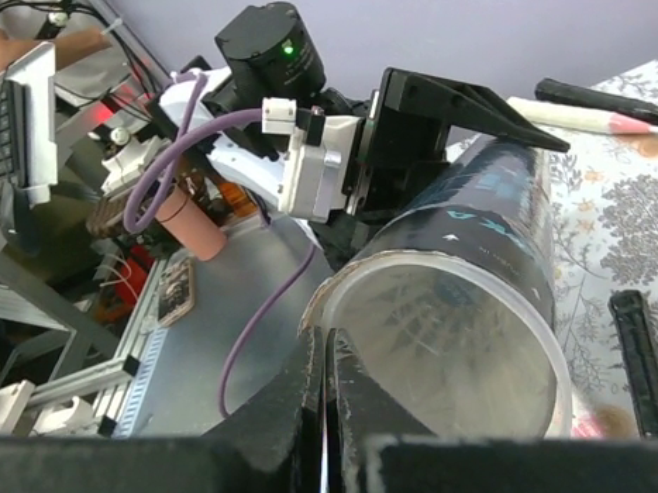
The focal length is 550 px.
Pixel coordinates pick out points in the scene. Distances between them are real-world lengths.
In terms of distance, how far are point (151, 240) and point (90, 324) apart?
1.601 meters

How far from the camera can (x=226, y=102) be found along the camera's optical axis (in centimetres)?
45.5

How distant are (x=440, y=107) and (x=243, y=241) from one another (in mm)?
659

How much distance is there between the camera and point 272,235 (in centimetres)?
91.4

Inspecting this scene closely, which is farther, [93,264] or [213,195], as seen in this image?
[93,264]

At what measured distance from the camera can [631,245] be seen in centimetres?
53.0

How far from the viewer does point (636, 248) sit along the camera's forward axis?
0.525 meters

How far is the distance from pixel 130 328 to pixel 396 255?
0.907 metres

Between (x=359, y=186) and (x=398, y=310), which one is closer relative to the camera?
(x=398, y=310)

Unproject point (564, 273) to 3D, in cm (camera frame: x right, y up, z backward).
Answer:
(23.6, -2.8, -55.2)

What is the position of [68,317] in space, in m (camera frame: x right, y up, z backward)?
(-1.129, -0.308, -2.368)

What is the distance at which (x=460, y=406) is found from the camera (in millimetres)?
159

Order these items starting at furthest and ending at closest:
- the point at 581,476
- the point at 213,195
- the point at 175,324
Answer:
the point at 213,195
the point at 175,324
the point at 581,476

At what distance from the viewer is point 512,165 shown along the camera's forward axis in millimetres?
286

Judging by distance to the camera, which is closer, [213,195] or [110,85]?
[110,85]

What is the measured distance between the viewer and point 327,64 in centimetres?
79.7

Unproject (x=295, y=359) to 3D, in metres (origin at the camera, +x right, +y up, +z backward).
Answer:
(-0.007, -0.024, -0.114)

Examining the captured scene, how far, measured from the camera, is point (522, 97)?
0.798m

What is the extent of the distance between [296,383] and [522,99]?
0.733 metres

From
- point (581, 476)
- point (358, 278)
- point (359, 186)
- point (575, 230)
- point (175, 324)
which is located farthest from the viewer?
point (175, 324)

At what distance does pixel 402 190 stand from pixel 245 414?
1.034 ft

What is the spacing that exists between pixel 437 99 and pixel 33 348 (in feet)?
8.859

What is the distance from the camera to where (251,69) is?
367 millimetres
